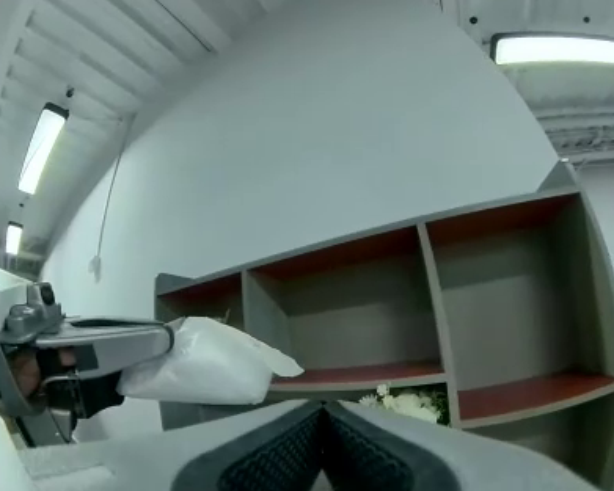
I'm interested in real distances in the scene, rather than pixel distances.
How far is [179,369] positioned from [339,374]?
0.888ft

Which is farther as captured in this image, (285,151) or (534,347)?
(285,151)

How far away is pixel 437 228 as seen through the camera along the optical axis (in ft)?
1.055

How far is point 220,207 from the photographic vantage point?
69.3cm

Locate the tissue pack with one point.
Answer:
(214, 361)

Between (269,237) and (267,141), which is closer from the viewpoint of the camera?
(269,237)

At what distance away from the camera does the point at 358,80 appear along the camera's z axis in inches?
24.11

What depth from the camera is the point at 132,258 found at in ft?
2.942

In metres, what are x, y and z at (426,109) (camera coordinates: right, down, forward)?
(0.268, -0.331, 0.494)

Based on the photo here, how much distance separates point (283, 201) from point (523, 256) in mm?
523

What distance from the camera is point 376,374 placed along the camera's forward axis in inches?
11.99

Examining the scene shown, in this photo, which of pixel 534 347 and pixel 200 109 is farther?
pixel 200 109

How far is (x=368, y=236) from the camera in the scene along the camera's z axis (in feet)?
1.100

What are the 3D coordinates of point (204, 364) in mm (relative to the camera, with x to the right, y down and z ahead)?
(-84, 92, 169)

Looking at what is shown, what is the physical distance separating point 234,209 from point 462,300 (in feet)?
1.949

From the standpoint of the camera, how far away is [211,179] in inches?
29.87

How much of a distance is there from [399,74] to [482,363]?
0.713m

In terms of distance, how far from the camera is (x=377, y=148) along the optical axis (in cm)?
51.7
